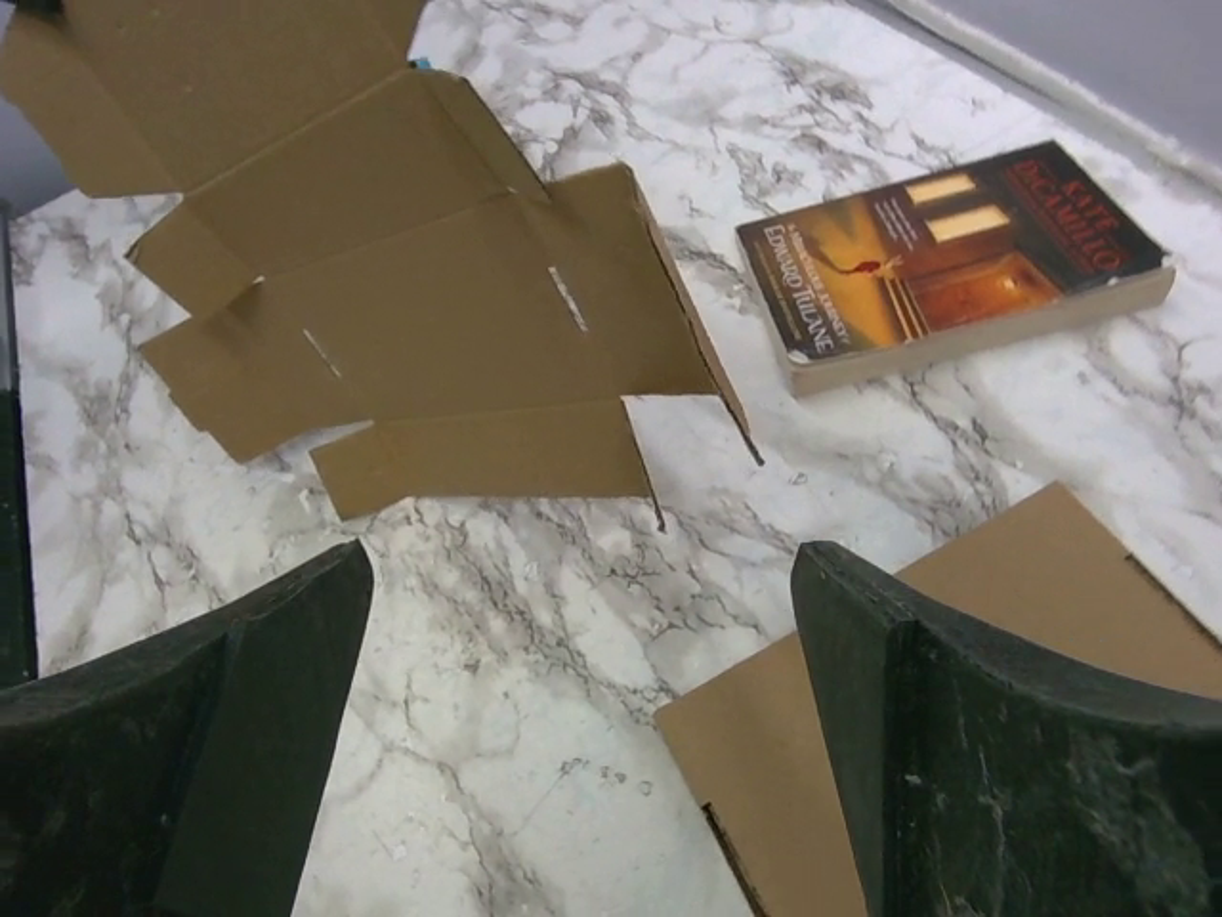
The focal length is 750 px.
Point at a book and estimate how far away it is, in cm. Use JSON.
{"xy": [1003, 249], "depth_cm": 40.7}
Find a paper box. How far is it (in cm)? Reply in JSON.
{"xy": [1045, 574], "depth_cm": 30.2}
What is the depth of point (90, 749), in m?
0.068
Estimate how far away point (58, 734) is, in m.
0.064
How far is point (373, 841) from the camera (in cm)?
33.7
